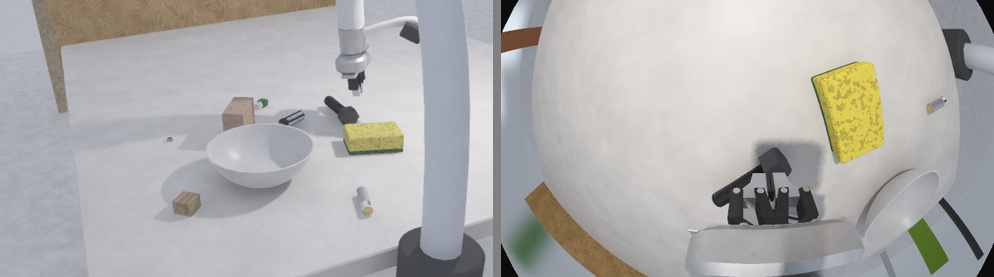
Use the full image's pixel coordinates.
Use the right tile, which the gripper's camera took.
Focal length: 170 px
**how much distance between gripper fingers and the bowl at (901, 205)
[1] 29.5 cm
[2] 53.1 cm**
[1] 29.5 cm

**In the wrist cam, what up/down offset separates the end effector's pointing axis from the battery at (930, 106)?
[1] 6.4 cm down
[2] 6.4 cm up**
[2] 6.4 cm up

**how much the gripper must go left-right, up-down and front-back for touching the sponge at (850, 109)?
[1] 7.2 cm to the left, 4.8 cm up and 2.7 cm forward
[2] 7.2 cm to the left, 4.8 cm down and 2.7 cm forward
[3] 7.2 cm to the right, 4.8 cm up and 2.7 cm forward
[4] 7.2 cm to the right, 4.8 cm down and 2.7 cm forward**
[3] 7.2 cm to the right, 4.8 cm up and 2.7 cm forward

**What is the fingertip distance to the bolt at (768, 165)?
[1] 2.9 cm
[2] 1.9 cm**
[1] 2.9 cm

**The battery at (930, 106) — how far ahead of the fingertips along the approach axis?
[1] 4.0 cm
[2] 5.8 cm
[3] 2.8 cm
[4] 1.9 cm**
[1] 4.0 cm

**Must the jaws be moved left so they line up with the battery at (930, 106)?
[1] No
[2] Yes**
[1] No

